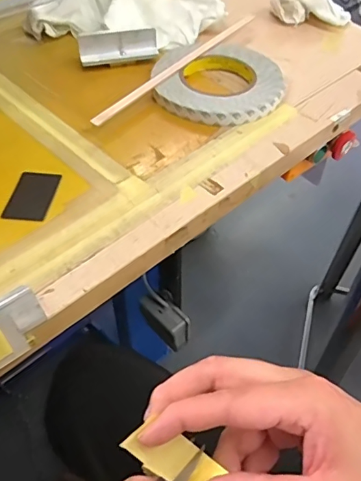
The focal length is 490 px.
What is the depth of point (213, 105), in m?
0.529
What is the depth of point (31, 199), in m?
0.408
